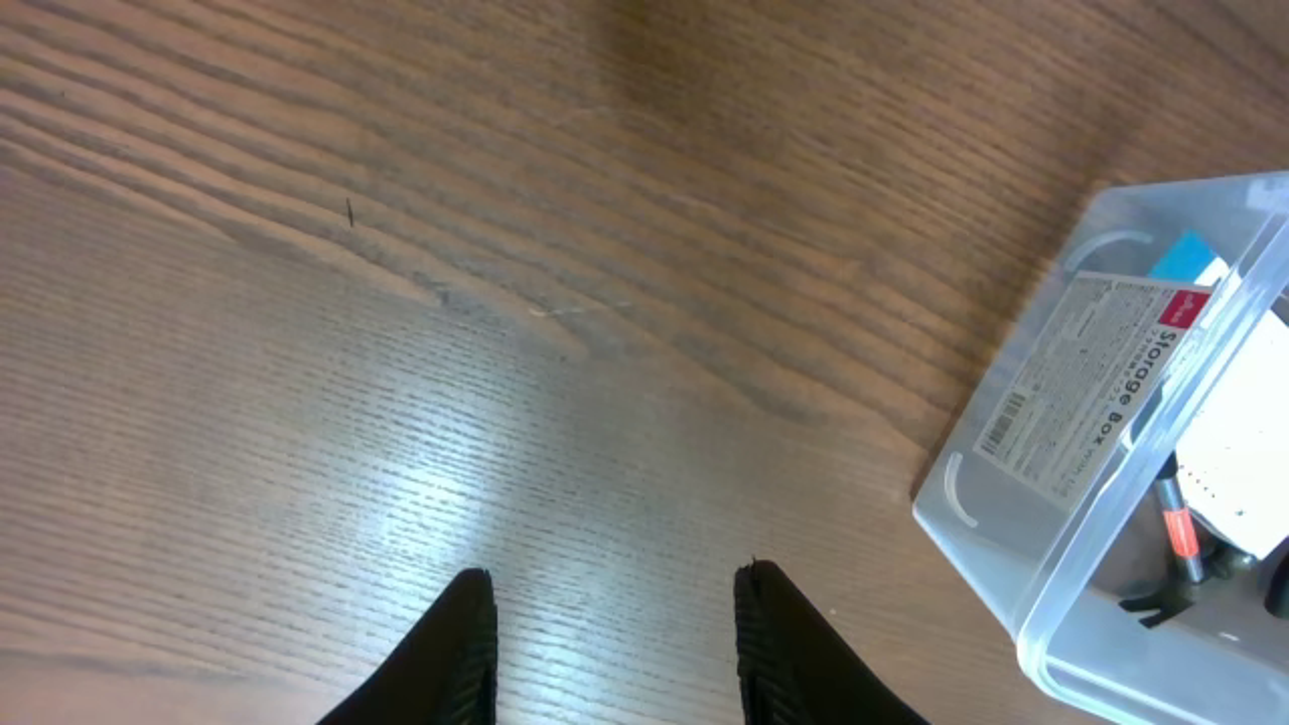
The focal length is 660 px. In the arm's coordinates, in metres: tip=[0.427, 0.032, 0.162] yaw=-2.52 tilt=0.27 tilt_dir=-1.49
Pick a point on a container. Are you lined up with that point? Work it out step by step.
Container: pixel (1165, 280)
Where the gripper would land: (585, 351)
Gap right in the image ≈ 0.185 m
Gap up in the image ≈ 0.036 m
Image right, in the arm's axes = (cos(yaw), sin(yaw)) = (cos(-2.52), sin(-2.52)) = (-0.813, -0.582)
Image up, in the arm's axes = (-sin(yaw), cos(yaw)) = (0.582, -0.813)
Move = gap right · image right + gap up · image up = 0.185 · (-0.813, -0.582) + 0.036 · (0.582, -0.813) = (-0.129, -0.137) m
New position = tip + move = (0.427, 0.032) + (-0.129, -0.137) = (0.298, -0.105) m
Distance to move = √((-0.129)² + (-0.137)²) = 0.188 m
Lined up (within 0.02 m)? 0.188 ≥ 0.02, so no
